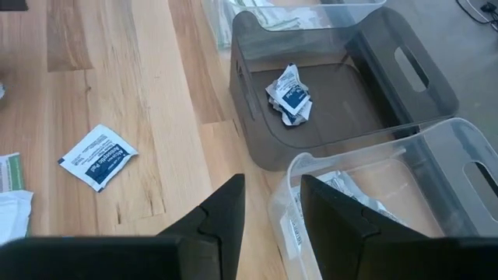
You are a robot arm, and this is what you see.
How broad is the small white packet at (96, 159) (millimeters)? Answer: 48 mm
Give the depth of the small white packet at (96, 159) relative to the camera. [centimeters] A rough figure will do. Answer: Roughly 22 cm from the viewpoint.
